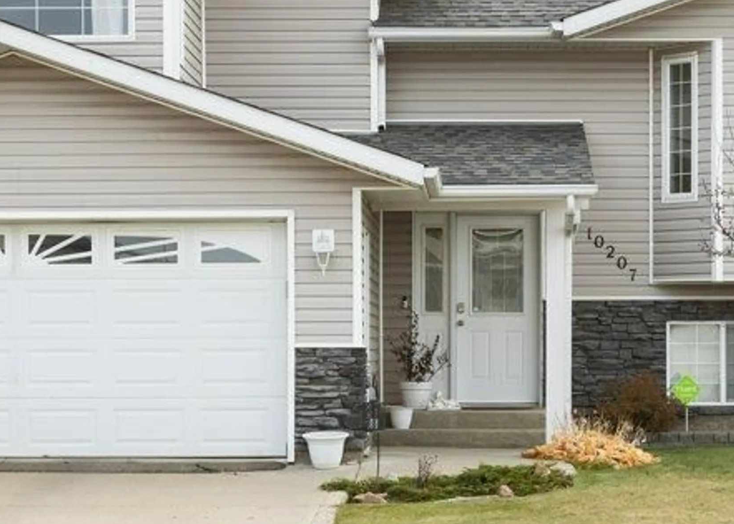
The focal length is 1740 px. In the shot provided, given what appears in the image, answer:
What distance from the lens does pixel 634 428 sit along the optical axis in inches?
760

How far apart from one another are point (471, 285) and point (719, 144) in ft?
10.9

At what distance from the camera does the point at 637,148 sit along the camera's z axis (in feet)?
66.6

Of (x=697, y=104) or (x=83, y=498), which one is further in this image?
(x=697, y=104)

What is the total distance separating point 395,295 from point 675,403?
344 cm

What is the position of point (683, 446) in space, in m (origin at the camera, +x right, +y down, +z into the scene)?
(3.53, 2.05, 19.47)

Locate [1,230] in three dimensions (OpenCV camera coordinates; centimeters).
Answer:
(-363, -31, 1726)

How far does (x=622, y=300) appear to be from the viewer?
20.3 m

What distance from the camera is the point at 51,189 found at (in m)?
17.1

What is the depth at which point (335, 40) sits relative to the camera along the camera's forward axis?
20115 mm

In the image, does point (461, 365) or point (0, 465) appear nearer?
point (0, 465)

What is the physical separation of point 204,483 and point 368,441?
7.59ft

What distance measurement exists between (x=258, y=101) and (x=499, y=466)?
5.88 m

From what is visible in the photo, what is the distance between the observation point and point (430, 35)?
1983cm

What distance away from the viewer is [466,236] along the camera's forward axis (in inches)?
806

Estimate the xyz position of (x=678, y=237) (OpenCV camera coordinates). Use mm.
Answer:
(3563, -280, 19936)

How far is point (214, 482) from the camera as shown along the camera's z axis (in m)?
16.1

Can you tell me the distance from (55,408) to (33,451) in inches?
18.6

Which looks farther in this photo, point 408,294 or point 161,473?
point 408,294

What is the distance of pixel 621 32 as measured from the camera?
64.7 feet

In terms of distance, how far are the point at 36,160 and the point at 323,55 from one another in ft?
14.2
